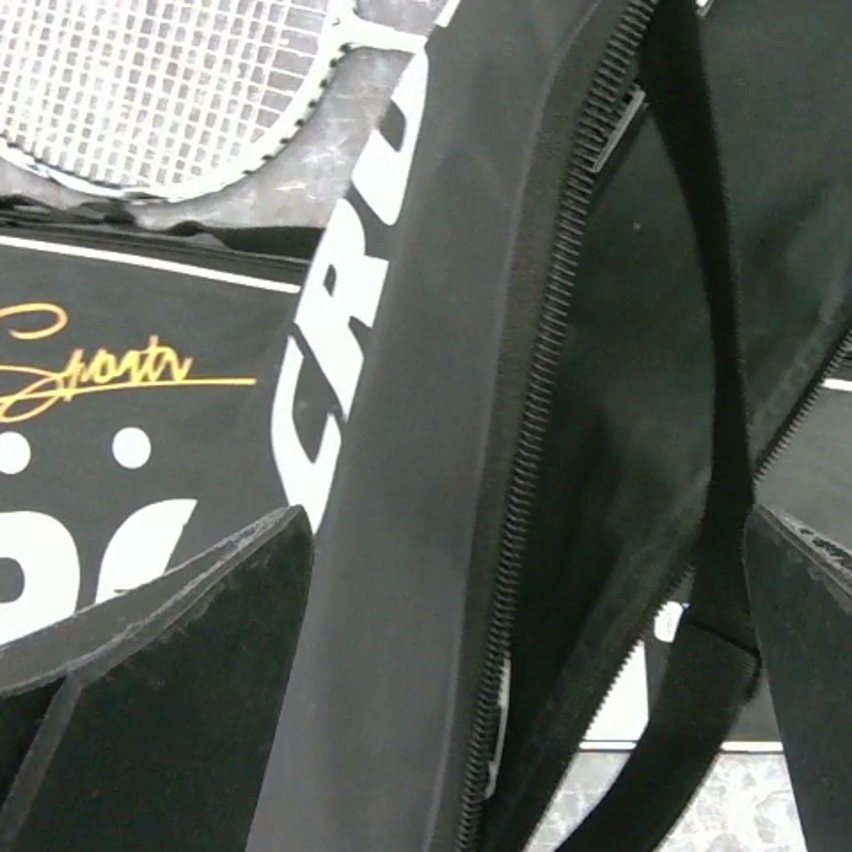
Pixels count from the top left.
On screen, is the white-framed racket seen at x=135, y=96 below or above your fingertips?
The white-framed racket seen at x=135, y=96 appears above the fingertips in the shot.
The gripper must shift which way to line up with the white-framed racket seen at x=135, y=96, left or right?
Hmm, left.
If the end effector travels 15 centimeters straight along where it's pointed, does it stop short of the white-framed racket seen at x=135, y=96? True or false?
True
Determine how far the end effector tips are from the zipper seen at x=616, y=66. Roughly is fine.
It measures 3 inches.
